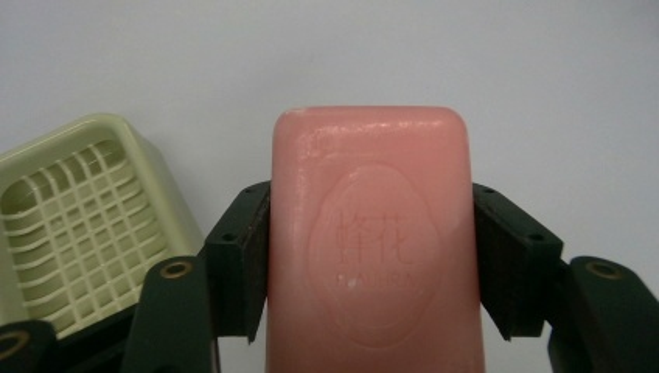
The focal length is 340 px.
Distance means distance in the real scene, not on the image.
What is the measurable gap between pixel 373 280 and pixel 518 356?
0.428ft

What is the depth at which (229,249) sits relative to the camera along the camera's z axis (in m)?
0.067

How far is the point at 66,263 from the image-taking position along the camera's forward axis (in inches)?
6.42

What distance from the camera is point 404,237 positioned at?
0.079 meters

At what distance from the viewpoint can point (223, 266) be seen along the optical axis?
0.068 meters

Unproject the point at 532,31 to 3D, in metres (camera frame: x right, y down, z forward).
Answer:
(0.147, -0.113, 0.243)

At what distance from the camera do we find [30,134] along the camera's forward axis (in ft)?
0.693

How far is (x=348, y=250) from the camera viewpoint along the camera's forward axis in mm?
78

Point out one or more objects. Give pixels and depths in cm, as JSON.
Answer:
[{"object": "pink soap bar", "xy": [372, 240], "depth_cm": 7.8}]

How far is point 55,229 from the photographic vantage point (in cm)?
17.0

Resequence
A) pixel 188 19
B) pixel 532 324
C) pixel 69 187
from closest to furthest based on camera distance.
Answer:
pixel 532 324 → pixel 69 187 → pixel 188 19

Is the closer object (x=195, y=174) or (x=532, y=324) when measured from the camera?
(x=532, y=324)

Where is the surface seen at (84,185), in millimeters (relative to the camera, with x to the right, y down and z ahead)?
(-132, -1, 180)

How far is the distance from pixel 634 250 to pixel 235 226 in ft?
0.705

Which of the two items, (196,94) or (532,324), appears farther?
(196,94)

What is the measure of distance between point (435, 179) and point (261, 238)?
0.144ft

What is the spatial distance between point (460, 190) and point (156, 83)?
219 millimetres

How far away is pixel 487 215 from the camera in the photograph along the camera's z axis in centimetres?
8.0
